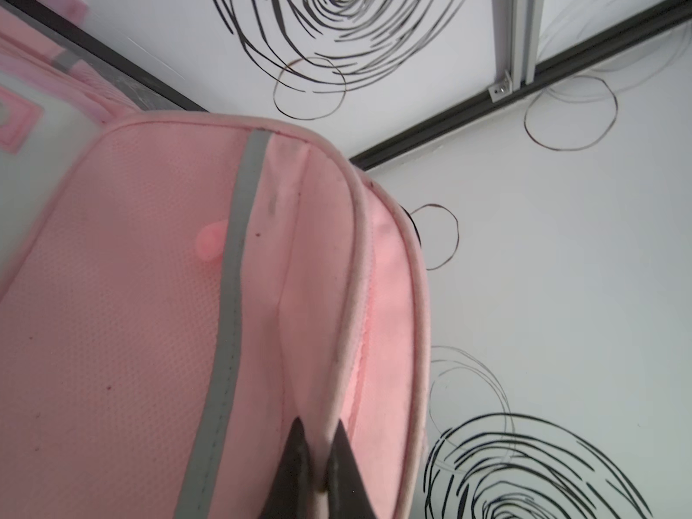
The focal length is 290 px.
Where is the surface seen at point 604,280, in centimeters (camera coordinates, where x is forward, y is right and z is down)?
(46.9, 37.9, 2.9)

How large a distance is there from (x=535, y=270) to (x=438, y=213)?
183 mm

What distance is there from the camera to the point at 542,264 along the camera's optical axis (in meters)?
0.504

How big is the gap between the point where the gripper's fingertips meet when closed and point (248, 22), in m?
0.423

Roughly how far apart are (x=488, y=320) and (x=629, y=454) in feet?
0.752

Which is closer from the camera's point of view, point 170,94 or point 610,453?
point 170,94

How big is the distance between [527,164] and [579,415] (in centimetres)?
37.8

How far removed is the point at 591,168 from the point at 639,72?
5.63 inches

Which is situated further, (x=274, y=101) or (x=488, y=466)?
(x=488, y=466)

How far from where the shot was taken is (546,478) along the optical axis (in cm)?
46.8

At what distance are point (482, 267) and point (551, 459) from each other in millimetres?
290

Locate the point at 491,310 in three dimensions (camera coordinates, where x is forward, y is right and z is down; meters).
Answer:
(0.528, 0.247, 0.083)

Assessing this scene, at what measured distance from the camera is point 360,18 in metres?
0.378

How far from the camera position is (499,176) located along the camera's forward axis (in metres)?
0.551

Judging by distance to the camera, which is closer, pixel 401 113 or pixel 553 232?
pixel 553 232

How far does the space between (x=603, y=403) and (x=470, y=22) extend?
53.7 centimetres

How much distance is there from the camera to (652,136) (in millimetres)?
468

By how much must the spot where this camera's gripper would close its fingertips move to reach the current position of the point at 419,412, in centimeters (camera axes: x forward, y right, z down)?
(3.7, 4.2, 1.1)

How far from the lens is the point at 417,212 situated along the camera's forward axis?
60.8 centimetres

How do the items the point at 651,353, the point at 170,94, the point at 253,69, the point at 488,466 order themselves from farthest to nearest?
the point at 488,466, the point at 651,353, the point at 253,69, the point at 170,94

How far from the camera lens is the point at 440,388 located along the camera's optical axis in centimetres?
54.9

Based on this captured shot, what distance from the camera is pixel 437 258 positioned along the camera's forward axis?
57.9 centimetres

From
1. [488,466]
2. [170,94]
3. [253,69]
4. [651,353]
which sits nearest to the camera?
[170,94]

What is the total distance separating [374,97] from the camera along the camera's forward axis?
510 millimetres

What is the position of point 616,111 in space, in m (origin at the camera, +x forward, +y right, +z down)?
(0.491, 0.410, -0.212)

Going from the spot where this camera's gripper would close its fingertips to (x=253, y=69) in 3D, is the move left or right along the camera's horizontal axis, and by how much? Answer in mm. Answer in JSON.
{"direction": "left", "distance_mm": 122}

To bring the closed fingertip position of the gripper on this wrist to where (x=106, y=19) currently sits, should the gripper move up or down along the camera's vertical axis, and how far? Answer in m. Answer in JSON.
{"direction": "up", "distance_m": 0.300}
